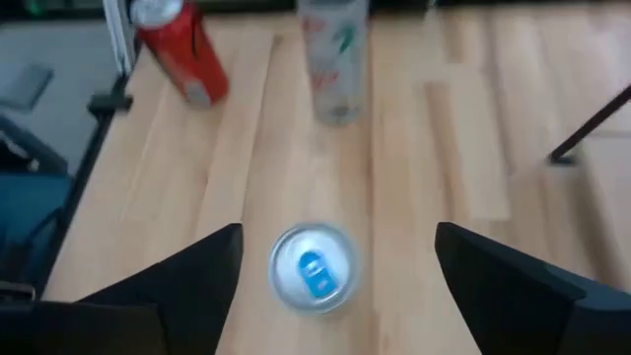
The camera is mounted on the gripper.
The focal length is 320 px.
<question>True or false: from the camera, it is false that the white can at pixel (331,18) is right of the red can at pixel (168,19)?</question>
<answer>false</answer>
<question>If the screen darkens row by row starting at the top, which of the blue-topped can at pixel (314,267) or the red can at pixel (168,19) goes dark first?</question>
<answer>the red can</answer>
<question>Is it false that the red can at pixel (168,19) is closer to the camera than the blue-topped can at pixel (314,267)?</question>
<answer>yes</answer>
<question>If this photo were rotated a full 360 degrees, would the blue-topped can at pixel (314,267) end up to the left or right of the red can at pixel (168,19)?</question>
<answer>right</answer>
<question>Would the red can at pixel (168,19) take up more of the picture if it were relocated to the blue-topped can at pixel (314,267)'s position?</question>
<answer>yes</answer>
